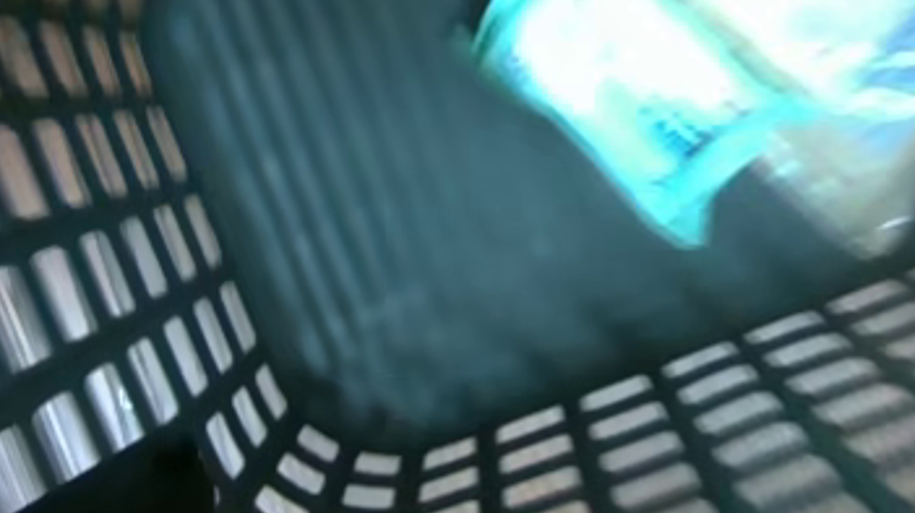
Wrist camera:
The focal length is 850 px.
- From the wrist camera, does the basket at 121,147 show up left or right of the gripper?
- Left
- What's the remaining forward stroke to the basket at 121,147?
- 0.191 m
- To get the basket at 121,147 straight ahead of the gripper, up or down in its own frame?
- Down
